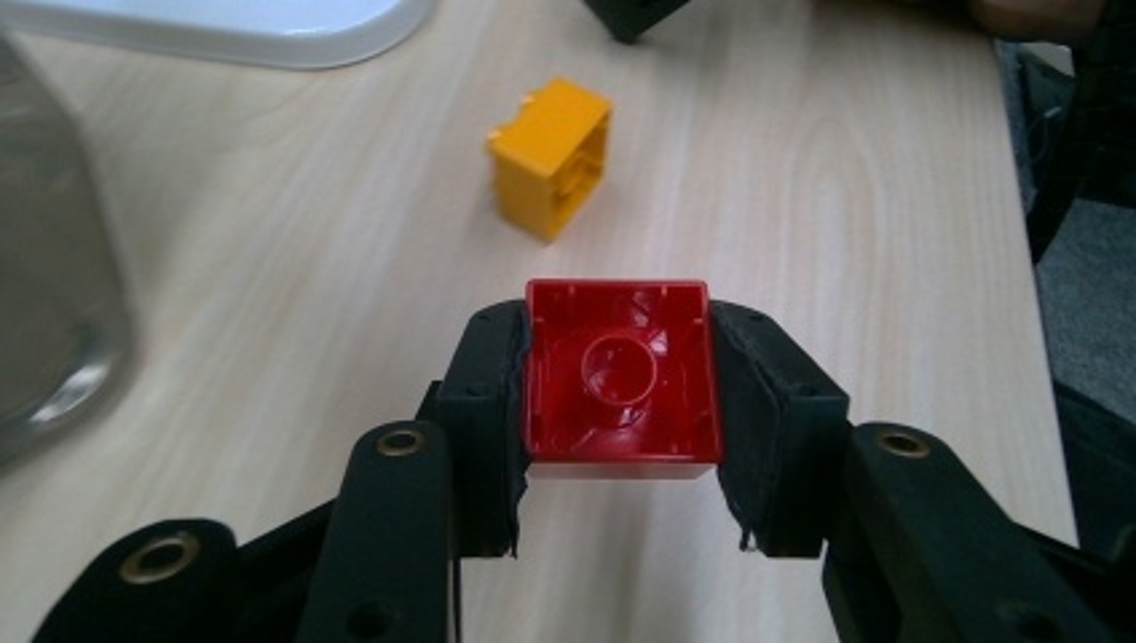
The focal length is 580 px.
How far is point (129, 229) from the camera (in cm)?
17.6
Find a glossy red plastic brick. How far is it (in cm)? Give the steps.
Pixel: (620, 384)
Opposite edges: (620, 475), (624, 282)
Size in the image = sqrt((624 - 620)**2 + (475 - 282)**2) = 193 px
Real size ~ 3.2 cm
Distance = focal length * real size / size in the image = 580 * 3.2 / 193 = 9.6 cm
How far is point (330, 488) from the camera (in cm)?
14.3
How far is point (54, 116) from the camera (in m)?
0.19
